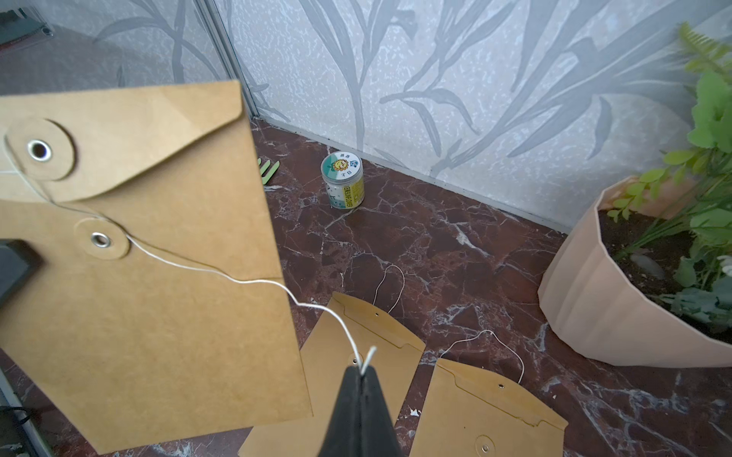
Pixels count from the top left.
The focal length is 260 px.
Edge to edge, the jar spans 0.08 metres.
The distance between the lens and the jar is 0.51 metres.
